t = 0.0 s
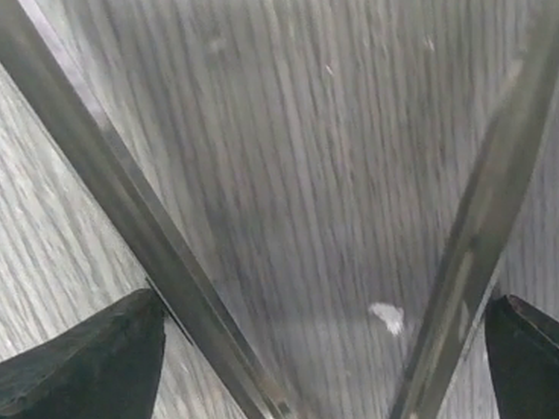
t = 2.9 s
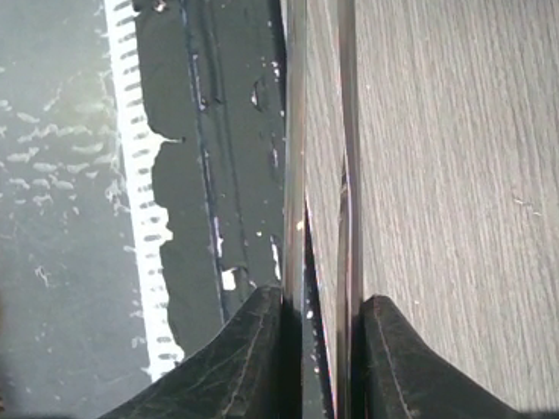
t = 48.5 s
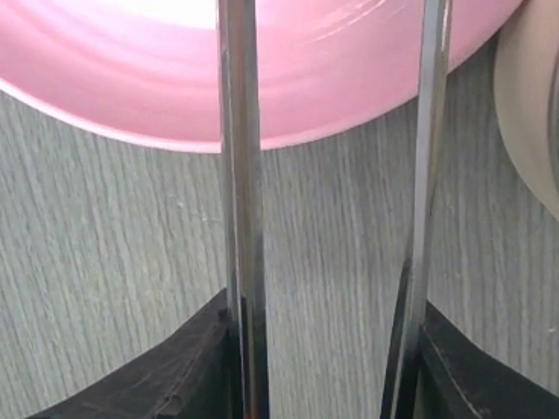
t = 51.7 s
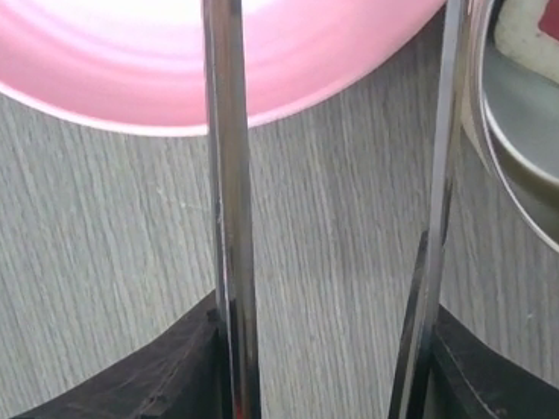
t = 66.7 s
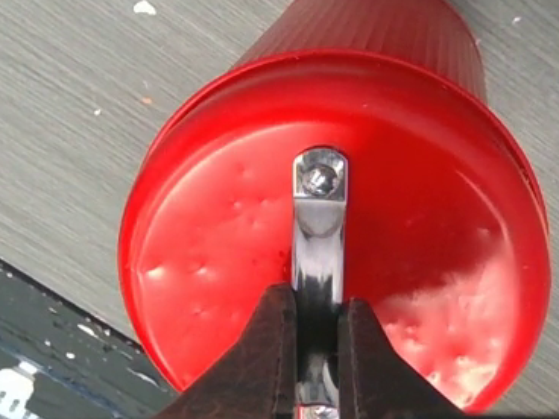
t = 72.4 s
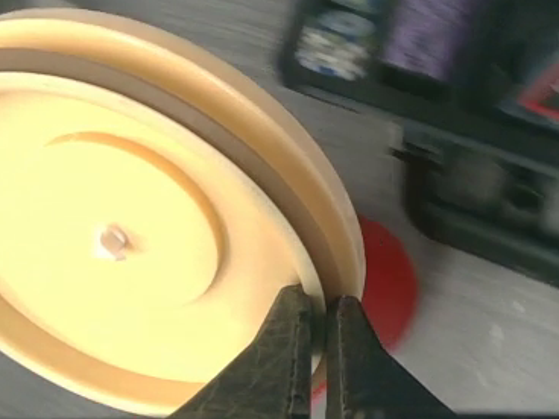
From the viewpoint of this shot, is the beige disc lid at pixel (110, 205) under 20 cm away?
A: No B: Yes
B
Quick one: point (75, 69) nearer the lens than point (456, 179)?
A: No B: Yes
B
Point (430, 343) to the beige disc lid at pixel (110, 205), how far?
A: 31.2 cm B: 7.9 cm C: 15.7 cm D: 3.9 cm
A
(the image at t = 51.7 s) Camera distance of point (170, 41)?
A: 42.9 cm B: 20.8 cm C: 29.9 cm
B
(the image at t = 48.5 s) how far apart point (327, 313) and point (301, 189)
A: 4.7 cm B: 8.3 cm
A
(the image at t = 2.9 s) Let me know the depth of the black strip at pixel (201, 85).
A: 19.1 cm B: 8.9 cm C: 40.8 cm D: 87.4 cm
C
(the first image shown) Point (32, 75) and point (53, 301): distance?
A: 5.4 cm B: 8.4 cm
A
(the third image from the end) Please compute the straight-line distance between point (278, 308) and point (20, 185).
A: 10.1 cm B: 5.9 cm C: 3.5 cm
A
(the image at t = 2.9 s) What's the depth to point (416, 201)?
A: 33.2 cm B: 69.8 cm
A
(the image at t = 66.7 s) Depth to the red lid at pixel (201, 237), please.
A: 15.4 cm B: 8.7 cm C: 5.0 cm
A
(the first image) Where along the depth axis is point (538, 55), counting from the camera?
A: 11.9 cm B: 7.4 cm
A
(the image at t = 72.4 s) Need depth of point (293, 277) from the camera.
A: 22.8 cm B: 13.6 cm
B
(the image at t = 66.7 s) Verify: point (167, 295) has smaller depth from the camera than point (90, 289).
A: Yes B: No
A
